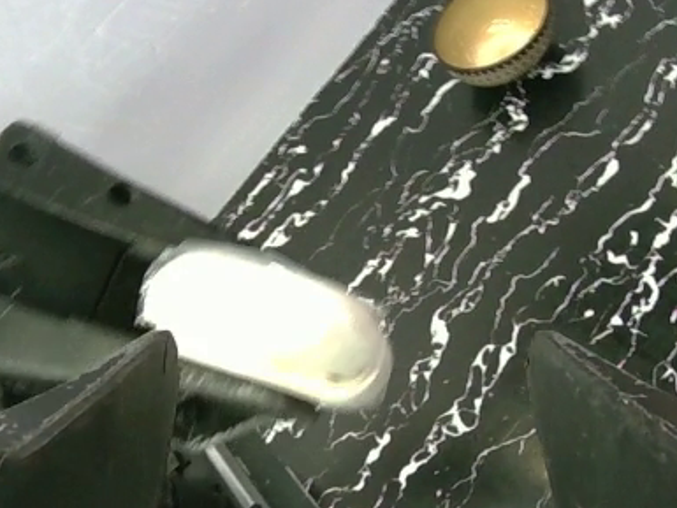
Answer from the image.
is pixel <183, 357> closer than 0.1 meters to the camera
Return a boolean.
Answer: False
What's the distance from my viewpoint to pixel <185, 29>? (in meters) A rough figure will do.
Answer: About 0.70 meters.
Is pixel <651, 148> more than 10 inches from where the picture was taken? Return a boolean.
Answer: True
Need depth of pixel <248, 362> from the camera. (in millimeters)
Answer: About 176 millimeters.
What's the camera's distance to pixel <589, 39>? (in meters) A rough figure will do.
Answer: About 0.62 meters.
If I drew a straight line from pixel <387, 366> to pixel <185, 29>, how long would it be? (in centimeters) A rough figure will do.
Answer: About 61 centimeters.
